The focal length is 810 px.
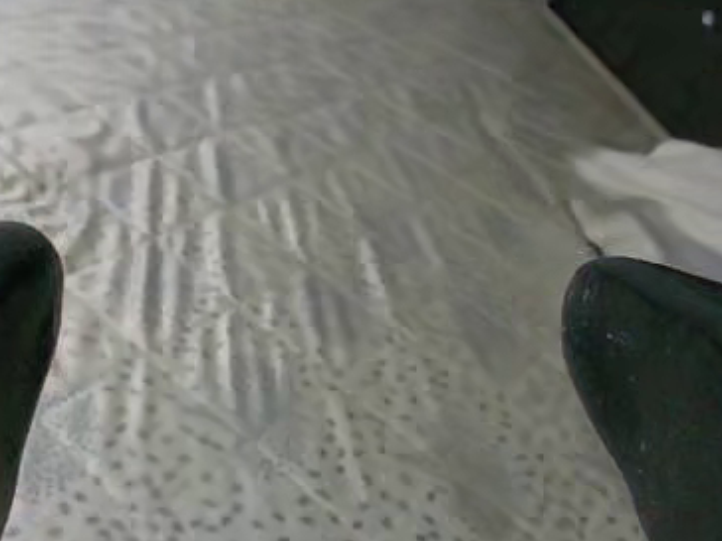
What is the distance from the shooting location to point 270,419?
0.578 meters

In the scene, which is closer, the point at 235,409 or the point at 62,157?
the point at 235,409

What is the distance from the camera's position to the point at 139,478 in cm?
50.2

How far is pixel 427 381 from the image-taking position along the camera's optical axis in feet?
2.206

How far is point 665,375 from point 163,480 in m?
0.464

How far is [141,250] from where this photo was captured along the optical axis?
664 mm

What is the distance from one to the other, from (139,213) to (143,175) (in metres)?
0.058

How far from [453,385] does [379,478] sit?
132 millimetres

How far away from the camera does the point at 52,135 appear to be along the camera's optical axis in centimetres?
74.1

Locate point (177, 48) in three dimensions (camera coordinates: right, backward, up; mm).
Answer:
(-226, -965, 274)

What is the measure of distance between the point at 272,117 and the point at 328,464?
46.9 centimetres

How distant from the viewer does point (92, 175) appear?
0.714 metres

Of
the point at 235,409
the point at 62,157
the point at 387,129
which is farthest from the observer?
the point at 387,129

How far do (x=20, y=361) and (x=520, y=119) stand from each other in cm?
113.4

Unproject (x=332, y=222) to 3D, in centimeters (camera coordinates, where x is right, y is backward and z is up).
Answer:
(-2.9, -79.6, 4.7)

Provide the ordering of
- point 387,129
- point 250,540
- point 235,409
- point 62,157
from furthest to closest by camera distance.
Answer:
1. point 387,129
2. point 62,157
3. point 235,409
4. point 250,540

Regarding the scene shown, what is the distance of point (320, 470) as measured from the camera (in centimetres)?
56.1

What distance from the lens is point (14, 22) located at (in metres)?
0.876

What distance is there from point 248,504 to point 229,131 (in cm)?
45.6

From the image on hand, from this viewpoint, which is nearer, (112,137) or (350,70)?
(112,137)

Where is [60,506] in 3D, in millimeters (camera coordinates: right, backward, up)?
(-178, -468, -140)

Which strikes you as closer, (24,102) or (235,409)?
(235,409)

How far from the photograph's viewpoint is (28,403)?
3.58 inches
